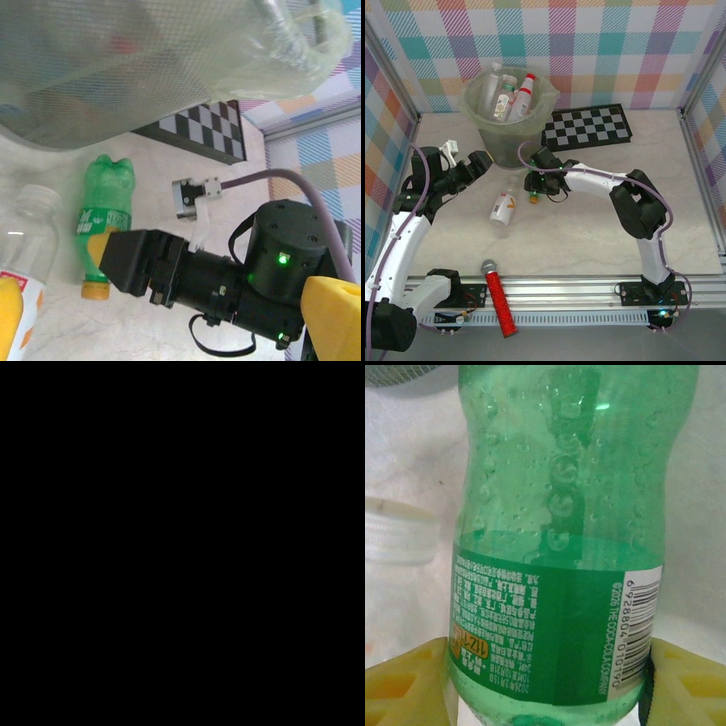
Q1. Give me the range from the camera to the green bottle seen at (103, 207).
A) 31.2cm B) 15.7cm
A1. A)

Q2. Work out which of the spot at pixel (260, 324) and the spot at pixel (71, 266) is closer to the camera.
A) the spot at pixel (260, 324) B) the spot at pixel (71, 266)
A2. A)

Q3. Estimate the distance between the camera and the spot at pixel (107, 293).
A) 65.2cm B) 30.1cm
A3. B)

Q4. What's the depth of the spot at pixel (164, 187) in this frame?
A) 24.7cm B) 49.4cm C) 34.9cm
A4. B)

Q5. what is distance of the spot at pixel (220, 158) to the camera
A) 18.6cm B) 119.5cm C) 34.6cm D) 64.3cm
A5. D)

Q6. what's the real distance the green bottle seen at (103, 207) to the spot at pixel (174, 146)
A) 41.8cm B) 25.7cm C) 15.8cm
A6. B)

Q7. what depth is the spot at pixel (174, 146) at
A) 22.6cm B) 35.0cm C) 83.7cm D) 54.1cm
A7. D)

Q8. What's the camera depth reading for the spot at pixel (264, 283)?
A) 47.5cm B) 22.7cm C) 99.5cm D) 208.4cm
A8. B)

